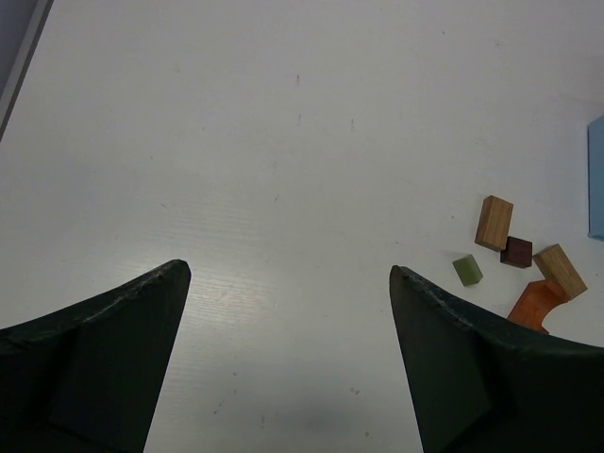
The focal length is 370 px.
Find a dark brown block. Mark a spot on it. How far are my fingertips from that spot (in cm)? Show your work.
Where the fingertips would meet: pixel (286, 271), depth ≈ 14.9 cm
Dark brown block: pixel (516, 255), depth ≈ 41.3 cm
Ahead = object depth − fingertip depth = 41.3 − 14.9 = 26.4 cm
Right of the fingertips ≈ 24.7 cm
Down from the fingertips ≈ 1.2 cm
Total distance = √(ahead² + right² + down²) = √(26.4² + 24.7² + 1.2²) = 36.2 cm
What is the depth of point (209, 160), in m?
0.40
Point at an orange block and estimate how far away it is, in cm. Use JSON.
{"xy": [542, 296], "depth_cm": 39.9}
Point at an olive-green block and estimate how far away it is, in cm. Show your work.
Location: (466, 266)
Edge pixels: (462, 259), (474, 283)
Span in pixels = √((474 − 462)² + (283 − 259)²) = 27 px
Real span ≈ 2.9 cm
Depth = focal length × real span ÷ span in pixels = 370 × 2.9 ÷ 27 = 39.7 cm
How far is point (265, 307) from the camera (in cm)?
36.9
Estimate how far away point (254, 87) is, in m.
0.44
